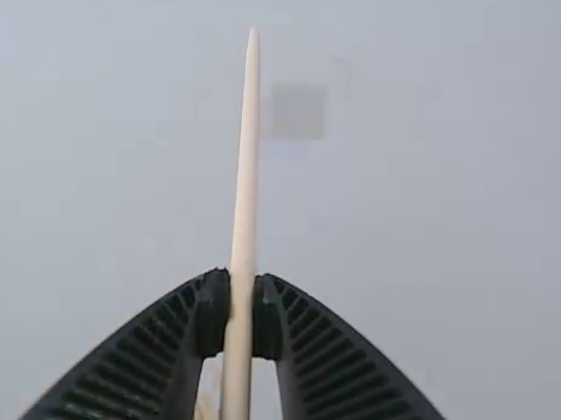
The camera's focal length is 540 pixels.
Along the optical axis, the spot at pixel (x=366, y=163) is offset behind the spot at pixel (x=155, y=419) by 0.423 metres.
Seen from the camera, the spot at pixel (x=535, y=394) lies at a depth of 0.512 metres.
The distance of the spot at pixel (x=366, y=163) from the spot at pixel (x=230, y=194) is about 0.133 metres.
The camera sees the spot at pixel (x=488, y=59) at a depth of 0.488 metres.
